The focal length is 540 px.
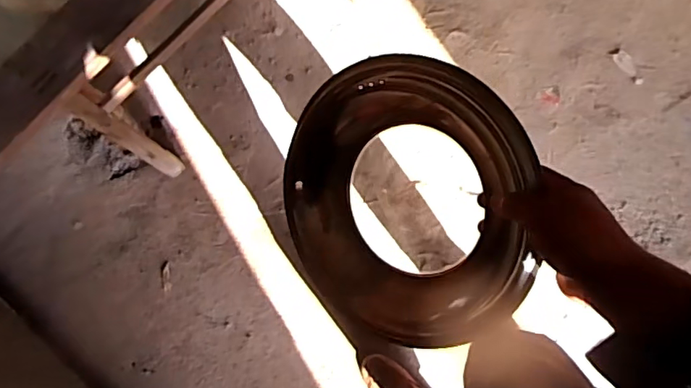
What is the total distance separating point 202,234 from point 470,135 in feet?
3.713

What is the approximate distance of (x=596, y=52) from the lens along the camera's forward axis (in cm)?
142.7

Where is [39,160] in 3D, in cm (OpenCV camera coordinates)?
(-87.9, -9.7, 154.8)

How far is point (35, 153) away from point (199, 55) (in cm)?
54.9

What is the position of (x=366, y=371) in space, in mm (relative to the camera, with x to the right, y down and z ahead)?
(53, 444, 1346)

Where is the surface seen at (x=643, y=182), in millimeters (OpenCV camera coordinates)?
(753, -28, 1361)

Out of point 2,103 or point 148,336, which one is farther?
point 148,336

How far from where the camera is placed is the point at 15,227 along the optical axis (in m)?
1.612

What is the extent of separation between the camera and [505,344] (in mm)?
868

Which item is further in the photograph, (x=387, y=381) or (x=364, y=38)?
(x=364, y=38)

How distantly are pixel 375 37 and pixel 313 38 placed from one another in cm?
17.3

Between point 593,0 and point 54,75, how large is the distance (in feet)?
4.389

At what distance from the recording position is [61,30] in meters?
1.062

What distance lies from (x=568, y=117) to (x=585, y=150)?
3.85 inches

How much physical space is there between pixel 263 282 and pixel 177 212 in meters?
0.319

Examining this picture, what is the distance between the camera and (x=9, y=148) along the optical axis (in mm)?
1092

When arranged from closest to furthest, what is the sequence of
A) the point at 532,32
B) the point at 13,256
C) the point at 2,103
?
the point at 2,103 < the point at 532,32 < the point at 13,256

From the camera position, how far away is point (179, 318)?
1.450 meters

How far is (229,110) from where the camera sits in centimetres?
152.4

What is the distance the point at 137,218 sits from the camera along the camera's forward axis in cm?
150.9

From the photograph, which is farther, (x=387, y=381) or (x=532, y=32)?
(x=532, y=32)

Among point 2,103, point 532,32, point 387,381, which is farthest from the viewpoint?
point 532,32

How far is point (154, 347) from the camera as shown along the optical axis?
4.752ft
